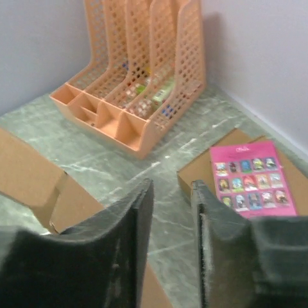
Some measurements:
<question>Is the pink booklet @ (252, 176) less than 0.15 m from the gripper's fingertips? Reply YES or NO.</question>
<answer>NO</answer>
